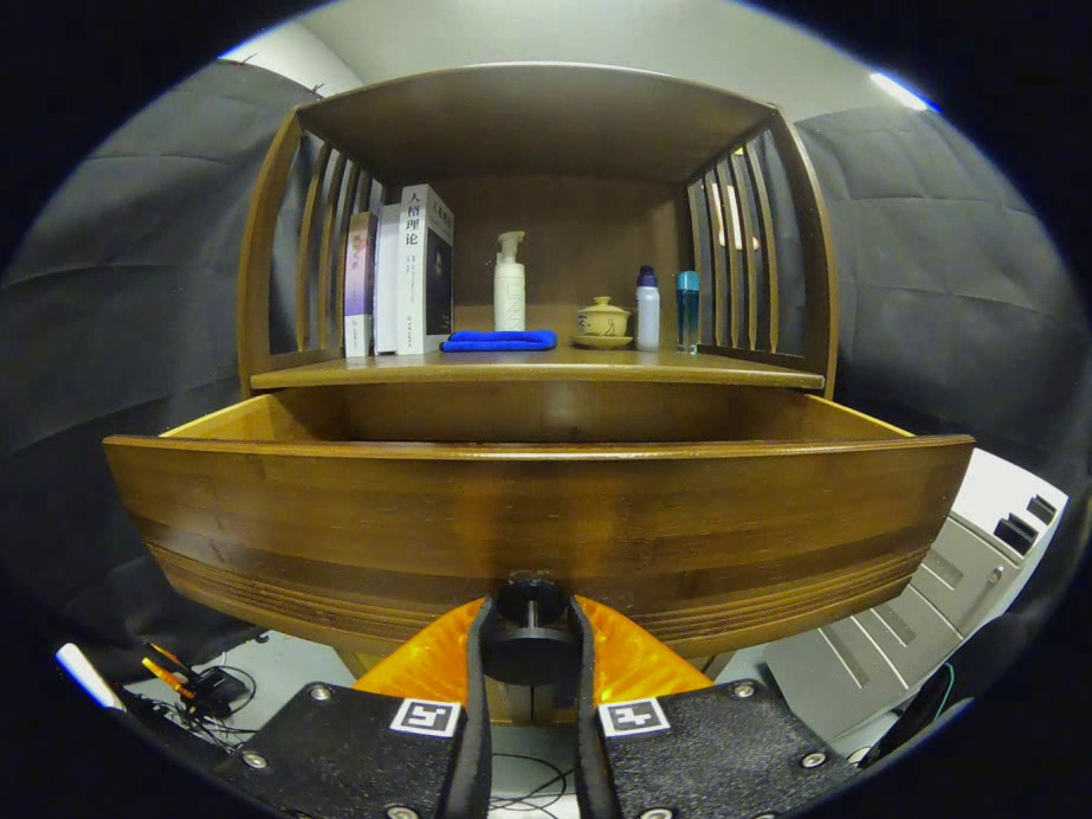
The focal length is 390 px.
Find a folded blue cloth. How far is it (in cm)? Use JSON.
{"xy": [499, 341], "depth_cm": 47.4}
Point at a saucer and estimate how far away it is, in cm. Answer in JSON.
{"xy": [601, 341], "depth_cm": 50.3}
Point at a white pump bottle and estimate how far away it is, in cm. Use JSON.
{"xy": [510, 284], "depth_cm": 49.2}
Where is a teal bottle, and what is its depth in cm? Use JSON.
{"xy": [687, 311], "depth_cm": 51.3}
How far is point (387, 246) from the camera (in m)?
0.418
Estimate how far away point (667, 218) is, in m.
0.533
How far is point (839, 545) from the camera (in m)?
0.143
